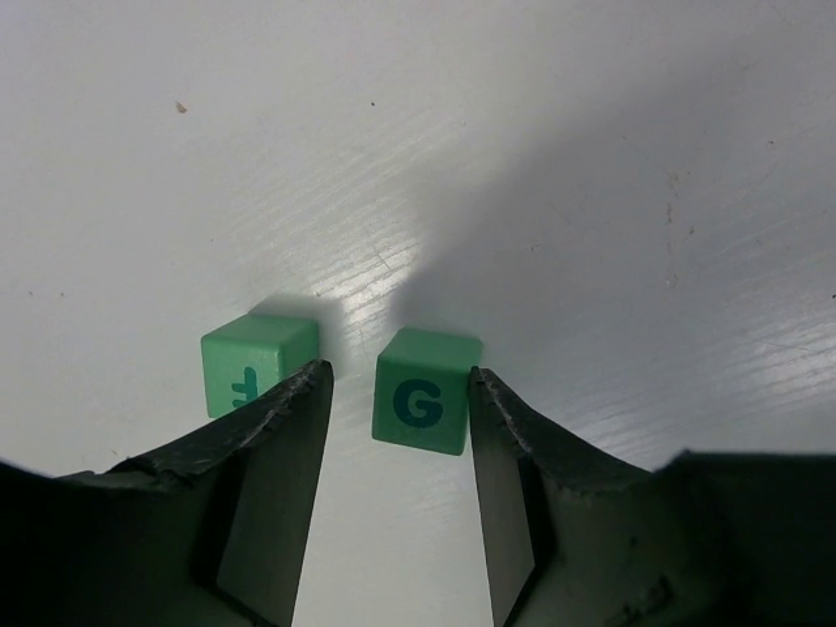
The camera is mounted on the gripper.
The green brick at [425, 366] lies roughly 0.9 cm from the fingertips.
